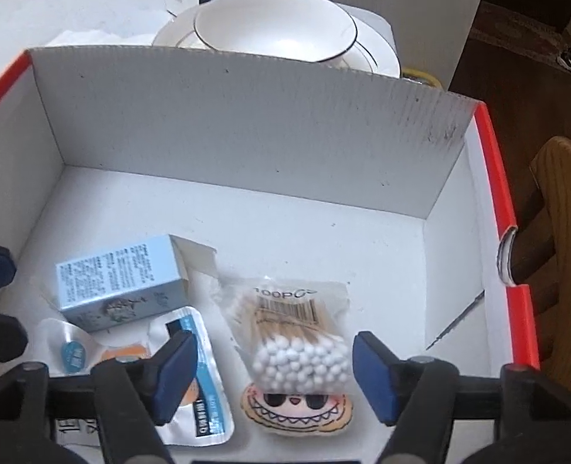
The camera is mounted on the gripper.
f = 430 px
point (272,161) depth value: 28.0 cm
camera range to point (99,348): 22.7 cm
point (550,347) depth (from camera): 32.5 cm
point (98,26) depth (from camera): 44.0 cm
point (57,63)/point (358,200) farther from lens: Point (358,200)
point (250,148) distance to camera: 27.4 cm
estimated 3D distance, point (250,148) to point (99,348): 15.3 cm
